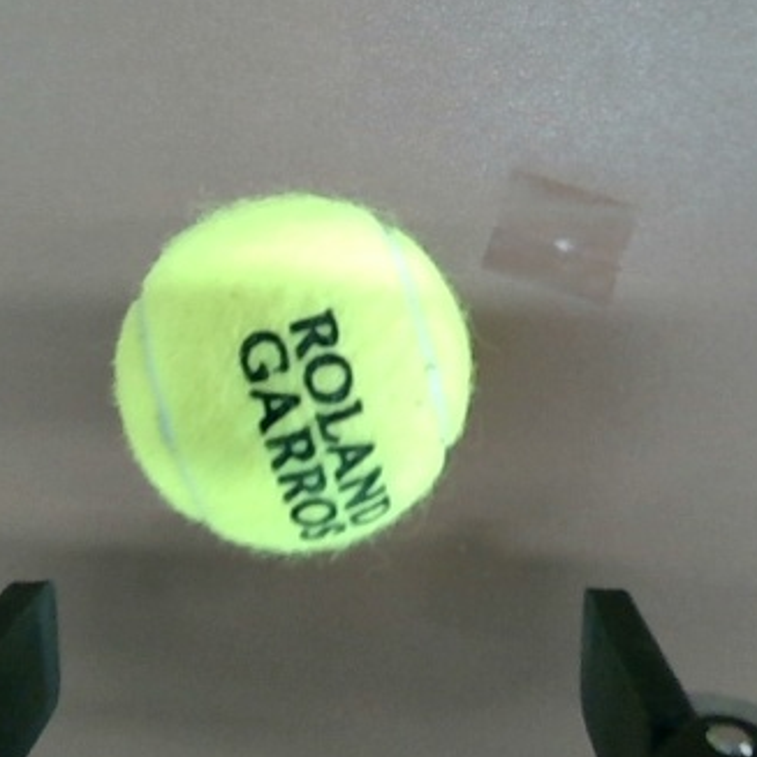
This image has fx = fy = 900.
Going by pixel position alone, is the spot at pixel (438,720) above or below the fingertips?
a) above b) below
b) below
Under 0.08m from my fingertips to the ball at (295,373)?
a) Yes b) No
a) Yes
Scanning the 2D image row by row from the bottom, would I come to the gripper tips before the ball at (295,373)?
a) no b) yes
b) yes
